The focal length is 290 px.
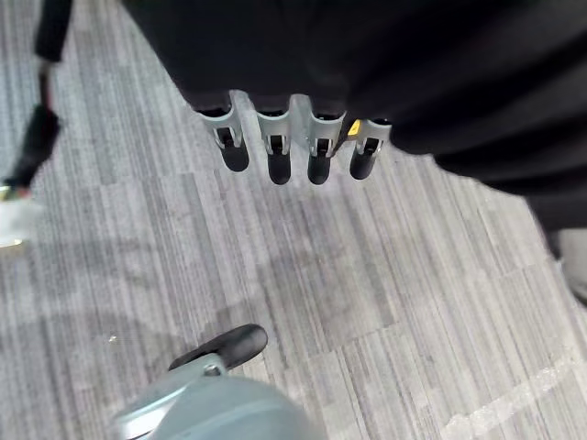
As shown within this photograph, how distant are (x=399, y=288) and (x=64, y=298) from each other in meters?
0.678

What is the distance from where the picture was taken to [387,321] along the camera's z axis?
0.667 meters

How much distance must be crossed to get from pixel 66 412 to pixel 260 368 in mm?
317

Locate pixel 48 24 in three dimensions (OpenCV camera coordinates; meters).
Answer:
(-0.159, -0.135, 0.177)

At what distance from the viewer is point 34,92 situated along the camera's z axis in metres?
0.547

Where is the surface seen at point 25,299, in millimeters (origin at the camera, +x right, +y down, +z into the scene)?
(-460, 103, 475)

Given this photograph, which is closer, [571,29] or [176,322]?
[571,29]

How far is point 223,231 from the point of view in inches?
23.94

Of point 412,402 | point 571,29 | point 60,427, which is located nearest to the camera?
point 571,29

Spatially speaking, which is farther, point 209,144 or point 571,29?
point 209,144

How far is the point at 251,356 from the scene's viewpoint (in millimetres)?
548

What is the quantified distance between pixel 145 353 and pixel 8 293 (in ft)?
0.784

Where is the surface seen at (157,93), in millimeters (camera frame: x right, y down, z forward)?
(-308, -308, 616)

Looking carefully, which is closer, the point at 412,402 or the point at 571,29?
the point at 571,29

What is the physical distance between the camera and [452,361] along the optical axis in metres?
0.686

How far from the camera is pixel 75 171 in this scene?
1.782ft

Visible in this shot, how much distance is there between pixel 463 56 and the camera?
75 mm

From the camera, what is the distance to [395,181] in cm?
78.5

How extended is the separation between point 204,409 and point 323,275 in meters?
0.438

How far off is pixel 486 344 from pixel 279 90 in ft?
2.834

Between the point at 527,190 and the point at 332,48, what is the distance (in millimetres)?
102

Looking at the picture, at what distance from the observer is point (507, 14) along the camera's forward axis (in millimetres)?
63

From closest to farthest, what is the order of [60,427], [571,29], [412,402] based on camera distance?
[571,29], [60,427], [412,402]
